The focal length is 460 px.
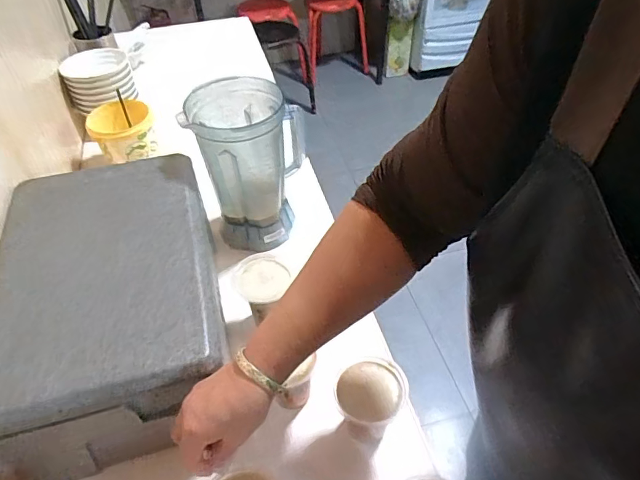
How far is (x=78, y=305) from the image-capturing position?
1.841 feet

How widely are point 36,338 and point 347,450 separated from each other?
399mm

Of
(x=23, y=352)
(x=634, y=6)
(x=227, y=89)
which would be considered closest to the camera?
(x=634, y=6)

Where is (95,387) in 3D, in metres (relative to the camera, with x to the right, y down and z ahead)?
(-0.230, 0.151, 0.476)

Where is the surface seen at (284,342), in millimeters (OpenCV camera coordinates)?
(-34, 97, 439)

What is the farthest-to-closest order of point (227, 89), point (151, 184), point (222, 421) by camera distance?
point (227, 89)
point (151, 184)
point (222, 421)

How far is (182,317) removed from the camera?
535 mm

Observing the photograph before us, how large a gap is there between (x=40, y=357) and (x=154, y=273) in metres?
0.152

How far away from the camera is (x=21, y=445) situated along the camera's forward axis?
49.3 cm

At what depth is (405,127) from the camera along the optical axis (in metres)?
2.739

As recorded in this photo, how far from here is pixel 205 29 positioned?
1777 millimetres

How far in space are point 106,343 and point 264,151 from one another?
0.363 metres

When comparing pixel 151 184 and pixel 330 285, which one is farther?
pixel 151 184

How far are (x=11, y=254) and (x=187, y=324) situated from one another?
28.8 cm

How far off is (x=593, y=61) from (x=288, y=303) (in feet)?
1.019

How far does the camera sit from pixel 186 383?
1.645ft

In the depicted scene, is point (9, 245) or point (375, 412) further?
point (9, 245)

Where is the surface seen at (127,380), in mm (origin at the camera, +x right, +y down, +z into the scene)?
(-201, 146, 483)

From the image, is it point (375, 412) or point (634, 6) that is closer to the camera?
point (634, 6)

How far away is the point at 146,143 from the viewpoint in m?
1.008

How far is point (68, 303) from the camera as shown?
0.565 m

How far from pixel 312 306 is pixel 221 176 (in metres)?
0.392

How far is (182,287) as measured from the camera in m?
0.567
